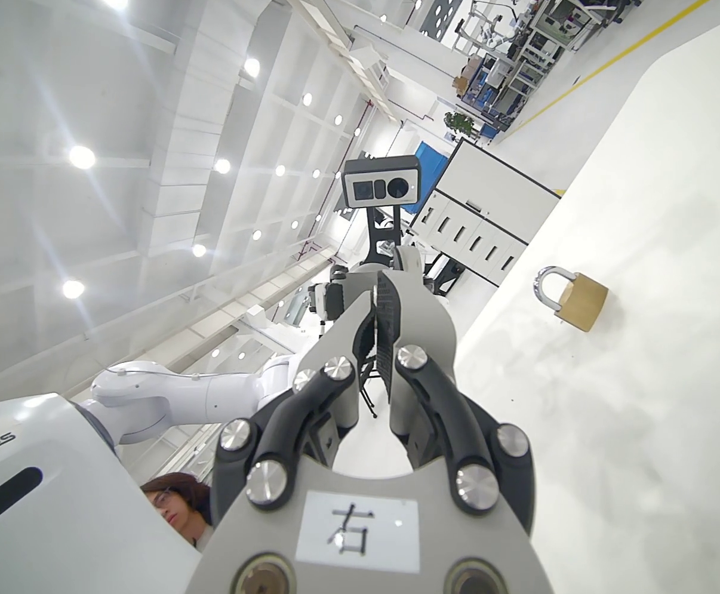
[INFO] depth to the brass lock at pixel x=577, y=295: 24.2cm
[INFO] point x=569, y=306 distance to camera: 24.3cm
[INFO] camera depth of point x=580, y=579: 14.4cm
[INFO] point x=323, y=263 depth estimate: 612.9cm
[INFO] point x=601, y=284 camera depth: 24.1cm
